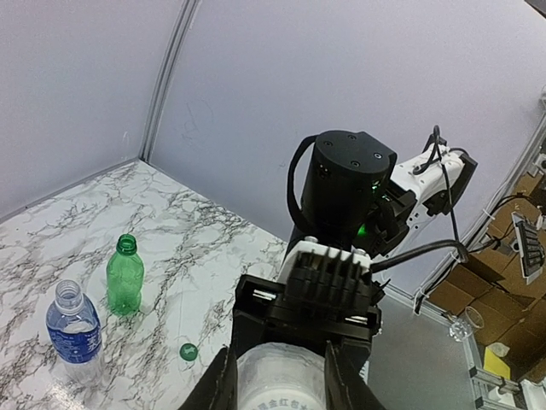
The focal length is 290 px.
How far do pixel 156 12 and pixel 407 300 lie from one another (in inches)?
43.31

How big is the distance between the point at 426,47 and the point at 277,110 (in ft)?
1.39

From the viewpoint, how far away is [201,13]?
0.68 m

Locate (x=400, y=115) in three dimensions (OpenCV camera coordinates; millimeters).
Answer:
(304, -236, 648)

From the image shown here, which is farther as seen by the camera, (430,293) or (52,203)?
(430,293)

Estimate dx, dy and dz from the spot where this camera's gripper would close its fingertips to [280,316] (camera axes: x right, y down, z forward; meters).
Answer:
(0.000, 0.011, 0.075)

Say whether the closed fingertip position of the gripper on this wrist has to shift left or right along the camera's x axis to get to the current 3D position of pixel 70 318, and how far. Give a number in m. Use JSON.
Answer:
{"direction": "left", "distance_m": 0.206}

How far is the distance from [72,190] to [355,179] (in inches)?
28.08

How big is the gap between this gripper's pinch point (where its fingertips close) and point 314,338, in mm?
78

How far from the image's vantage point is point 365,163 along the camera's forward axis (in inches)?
7.41

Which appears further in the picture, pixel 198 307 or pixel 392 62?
pixel 392 62

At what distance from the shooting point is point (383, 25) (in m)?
0.57

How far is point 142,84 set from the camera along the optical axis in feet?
2.37

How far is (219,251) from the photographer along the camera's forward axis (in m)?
0.67

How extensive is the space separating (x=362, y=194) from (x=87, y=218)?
619mm

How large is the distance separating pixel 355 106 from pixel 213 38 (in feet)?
1.45

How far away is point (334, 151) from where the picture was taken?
19.4 centimetres

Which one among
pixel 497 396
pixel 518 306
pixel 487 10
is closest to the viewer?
pixel 487 10

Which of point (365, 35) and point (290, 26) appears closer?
point (365, 35)

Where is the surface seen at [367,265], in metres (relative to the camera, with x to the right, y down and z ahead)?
(0.042, 0.026, 0.130)

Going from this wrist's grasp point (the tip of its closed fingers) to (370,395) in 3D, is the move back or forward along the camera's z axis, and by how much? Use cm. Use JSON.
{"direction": "back", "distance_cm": 3.2}

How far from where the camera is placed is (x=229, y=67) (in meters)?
0.73

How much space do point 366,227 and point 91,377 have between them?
405 mm

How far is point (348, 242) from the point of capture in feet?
0.74

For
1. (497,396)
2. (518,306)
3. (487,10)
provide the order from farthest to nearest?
(518,306) > (497,396) > (487,10)

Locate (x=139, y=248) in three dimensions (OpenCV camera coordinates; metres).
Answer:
(-0.299, 0.081, 0.569)

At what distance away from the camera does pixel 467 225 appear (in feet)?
2.26
